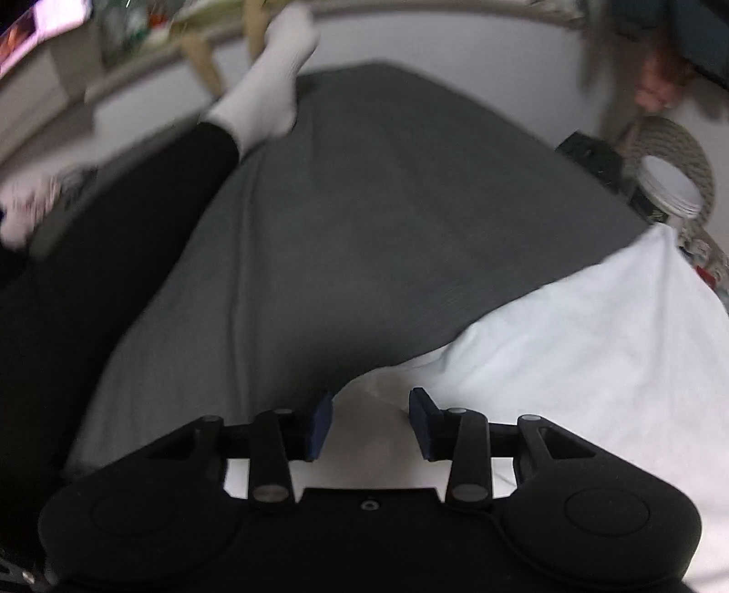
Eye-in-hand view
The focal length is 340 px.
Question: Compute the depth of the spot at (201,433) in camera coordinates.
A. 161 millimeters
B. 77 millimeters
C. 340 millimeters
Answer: B. 77 millimeters

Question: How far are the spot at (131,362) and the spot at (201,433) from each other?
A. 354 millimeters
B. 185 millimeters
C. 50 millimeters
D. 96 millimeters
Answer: B. 185 millimeters

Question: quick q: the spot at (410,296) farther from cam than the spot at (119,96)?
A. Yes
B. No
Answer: B. No

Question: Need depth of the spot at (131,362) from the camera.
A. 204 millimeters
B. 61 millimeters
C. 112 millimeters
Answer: A. 204 millimeters

